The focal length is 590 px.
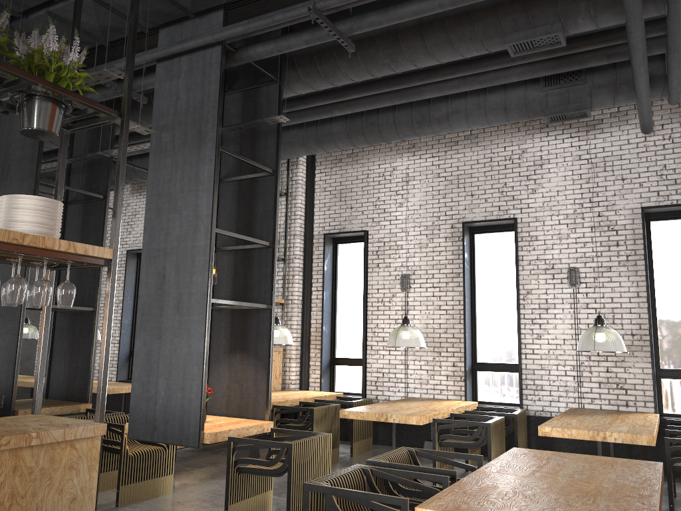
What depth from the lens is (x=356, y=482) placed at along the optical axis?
367cm

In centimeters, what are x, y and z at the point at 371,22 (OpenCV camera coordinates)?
(26, -188, 502)

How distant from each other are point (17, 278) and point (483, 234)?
7.12 m

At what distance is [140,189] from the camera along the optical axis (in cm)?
1250

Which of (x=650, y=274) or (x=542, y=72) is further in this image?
(x=650, y=274)

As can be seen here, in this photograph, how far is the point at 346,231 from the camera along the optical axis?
9.81m

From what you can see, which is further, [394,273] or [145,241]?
[394,273]

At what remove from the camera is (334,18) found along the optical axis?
253 inches

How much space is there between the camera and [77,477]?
3.15 meters

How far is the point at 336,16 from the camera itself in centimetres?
639

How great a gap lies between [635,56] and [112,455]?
6.51 m

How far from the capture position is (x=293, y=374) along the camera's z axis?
963 centimetres

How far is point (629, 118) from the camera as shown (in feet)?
26.3

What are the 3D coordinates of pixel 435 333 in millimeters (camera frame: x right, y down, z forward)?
(1434, 1346, 8862)

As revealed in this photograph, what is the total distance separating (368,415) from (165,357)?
250 cm

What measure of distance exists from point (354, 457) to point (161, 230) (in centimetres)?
432

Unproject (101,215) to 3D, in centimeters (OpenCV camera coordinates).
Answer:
(-300, -35, 741)

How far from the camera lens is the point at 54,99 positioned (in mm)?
3421

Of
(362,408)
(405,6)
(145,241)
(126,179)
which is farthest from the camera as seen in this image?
(126,179)

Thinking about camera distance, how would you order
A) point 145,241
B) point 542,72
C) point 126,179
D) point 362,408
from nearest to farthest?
point 145,241 < point 542,72 < point 362,408 < point 126,179

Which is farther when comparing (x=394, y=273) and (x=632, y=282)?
(x=394, y=273)

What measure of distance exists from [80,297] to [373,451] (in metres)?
4.50

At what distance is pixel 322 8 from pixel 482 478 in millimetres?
3665
